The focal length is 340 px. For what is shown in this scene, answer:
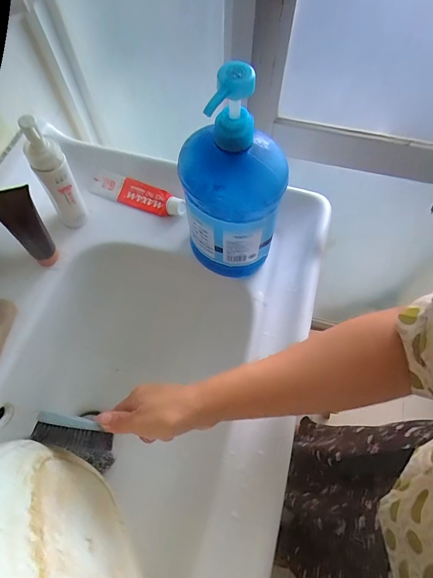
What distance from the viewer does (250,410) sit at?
1.047 feet

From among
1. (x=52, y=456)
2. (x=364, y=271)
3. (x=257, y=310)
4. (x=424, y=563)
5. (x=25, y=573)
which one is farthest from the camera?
(x=364, y=271)

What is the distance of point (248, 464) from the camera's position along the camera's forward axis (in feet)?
1.215

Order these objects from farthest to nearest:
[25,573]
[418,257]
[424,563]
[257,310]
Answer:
[418,257] > [257,310] > [424,563] > [25,573]

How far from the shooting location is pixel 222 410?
1.036 ft

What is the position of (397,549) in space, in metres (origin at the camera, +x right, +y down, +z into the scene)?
(0.168, 0.241, 0.321)

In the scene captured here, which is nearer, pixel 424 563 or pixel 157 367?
pixel 424 563

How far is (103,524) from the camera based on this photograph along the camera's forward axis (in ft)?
1.135

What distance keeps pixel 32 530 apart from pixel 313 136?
59.5cm

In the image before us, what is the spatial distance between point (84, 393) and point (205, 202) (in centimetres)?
34.9

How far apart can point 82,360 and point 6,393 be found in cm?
10.4

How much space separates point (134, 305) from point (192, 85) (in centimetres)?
35.5

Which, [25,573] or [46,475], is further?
[46,475]

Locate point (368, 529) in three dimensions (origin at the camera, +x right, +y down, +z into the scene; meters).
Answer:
(0.190, 0.299, 0.429)

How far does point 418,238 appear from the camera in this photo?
0.742 meters

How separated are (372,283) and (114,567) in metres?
0.854

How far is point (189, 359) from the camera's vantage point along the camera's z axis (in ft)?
1.855

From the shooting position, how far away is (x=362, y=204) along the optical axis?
678mm

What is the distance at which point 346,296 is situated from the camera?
1017 mm

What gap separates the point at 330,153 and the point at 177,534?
24.14 inches

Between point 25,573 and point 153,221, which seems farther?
point 153,221

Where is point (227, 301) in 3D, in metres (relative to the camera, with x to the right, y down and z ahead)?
(0.018, 0.020, 0.538)

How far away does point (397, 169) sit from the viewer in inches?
22.14
